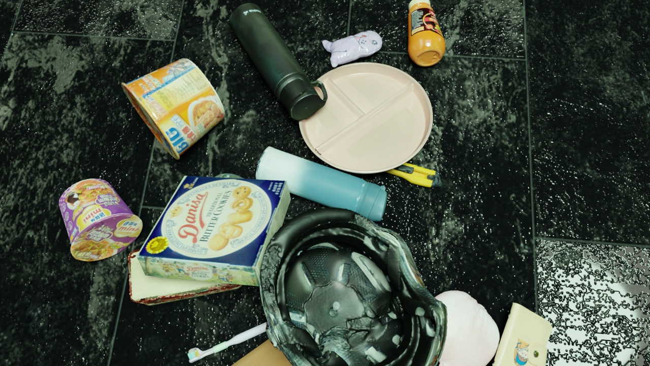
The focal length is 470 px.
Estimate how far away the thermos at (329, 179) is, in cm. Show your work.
Edge pixels: (258, 162), (385, 206)
Actual size parallel to the image plane ≈ 22.3 cm
Apparent size = √((385 - 258)² + (206 - 162)²) = 134 px
Depth = focal length × actual size / apparent size = 470 × 22.3 / 134 = 78.2 cm
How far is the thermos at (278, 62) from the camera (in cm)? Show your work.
Edge pixels: (237, 7), (316, 112)
Actual size parallel to the image plane ≈ 23.4 cm
Apparent size = √((316 - 237)² + (112 - 7)²) = 131 px
Depth = focal length × actual size / apparent size = 470 × 23.4 / 131 = 84.0 cm
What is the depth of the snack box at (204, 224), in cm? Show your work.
Edge pixels: (143, 270), (286, 184)
Actual size parallel to the image plane ≈ 25.5 cm
Apparent size = √((286 - 143)² + (270 - 184)²) = 167 px
Depth = focal length × actual size / apparent size = 470 × 25.5 / 167 = 71.8 cm
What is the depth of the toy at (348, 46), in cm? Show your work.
Edge pixels: (330, 56), (382, 39)
Actual size parallel to the image plane ≈ 10.1 cm
Apparent size = √((382 - 330)² + (56 - 39)²) = 55 px
Depth = focal length × actual size / apparent size = 470 × 10.1 / 55 = 86.3 cm
